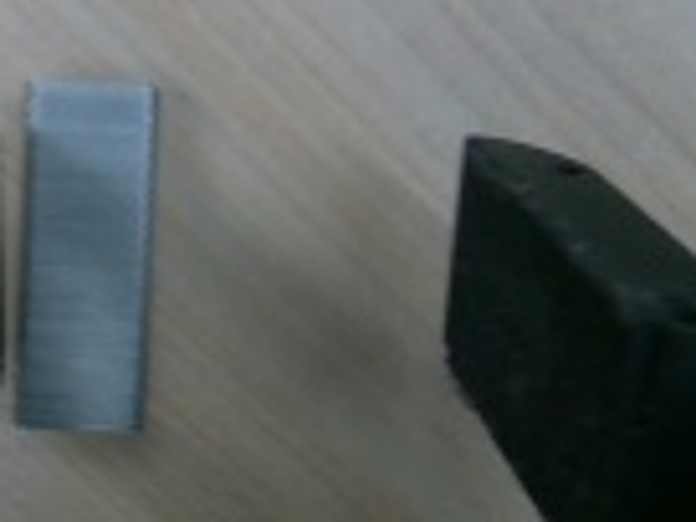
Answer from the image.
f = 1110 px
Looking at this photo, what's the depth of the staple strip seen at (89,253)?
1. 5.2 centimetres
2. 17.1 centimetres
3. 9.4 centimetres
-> 3
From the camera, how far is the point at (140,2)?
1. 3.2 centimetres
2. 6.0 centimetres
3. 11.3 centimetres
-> 3
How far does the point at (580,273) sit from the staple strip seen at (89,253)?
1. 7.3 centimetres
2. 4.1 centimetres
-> 2
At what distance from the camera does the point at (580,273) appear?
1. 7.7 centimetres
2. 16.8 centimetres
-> 1
